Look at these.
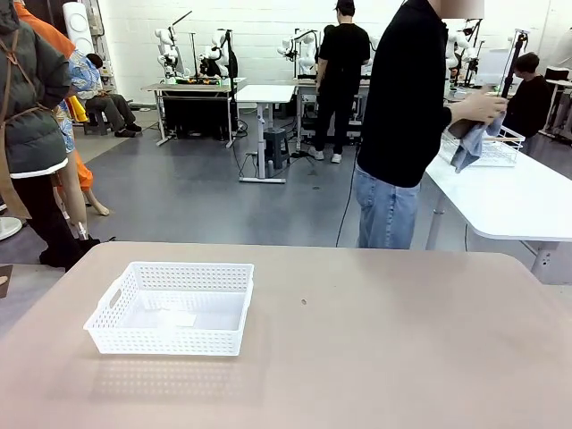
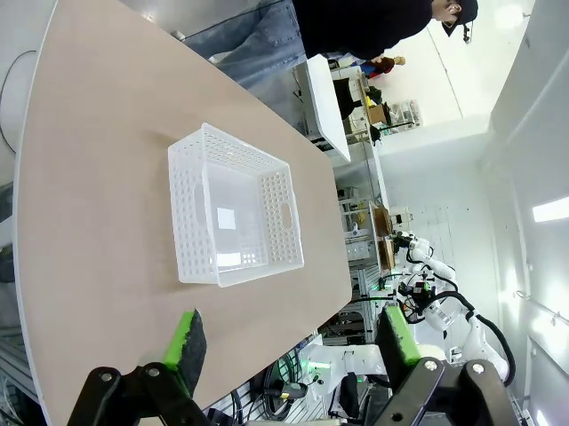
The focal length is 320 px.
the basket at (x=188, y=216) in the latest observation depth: 15.9 inches.
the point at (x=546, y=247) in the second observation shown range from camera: 114.1 inches.
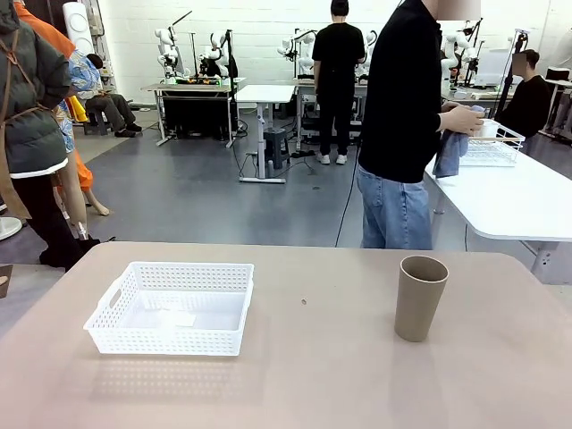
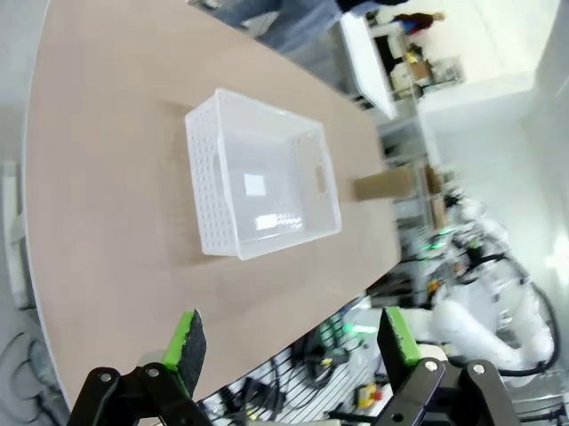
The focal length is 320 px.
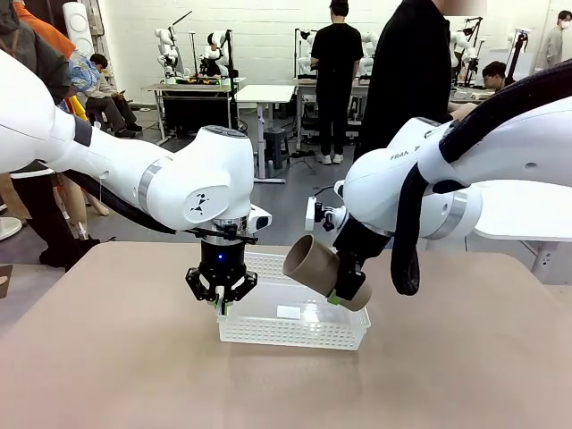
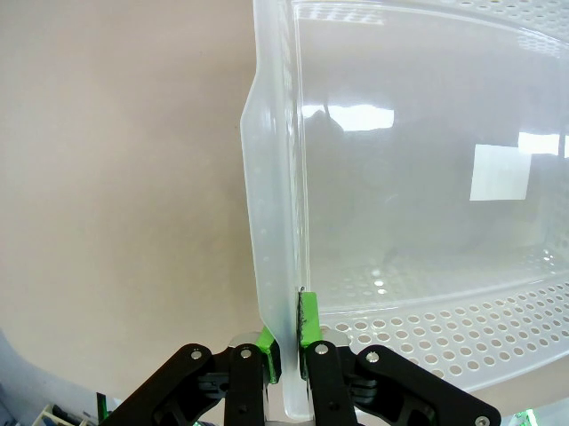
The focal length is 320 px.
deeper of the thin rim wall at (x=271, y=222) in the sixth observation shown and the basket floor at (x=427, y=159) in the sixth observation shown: The basket floor.
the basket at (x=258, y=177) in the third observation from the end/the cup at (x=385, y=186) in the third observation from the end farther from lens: The cup.
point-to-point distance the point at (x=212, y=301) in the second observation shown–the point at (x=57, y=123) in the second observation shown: 12.8 inches.
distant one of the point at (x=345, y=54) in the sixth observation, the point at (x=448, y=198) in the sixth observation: The point at (x=448, y=198) in the sixth observation.
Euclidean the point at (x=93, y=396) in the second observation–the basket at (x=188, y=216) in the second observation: 13.2 inches.
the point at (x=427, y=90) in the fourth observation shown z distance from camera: 156.5 inches.
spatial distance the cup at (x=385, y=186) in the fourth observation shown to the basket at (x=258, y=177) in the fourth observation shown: 18.3 inches.
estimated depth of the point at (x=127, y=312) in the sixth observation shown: 10.3 inches.
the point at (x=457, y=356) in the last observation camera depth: 6.4 inches.
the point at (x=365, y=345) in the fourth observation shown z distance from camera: 41.6 inches.
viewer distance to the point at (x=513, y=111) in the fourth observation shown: 145.2 inches.
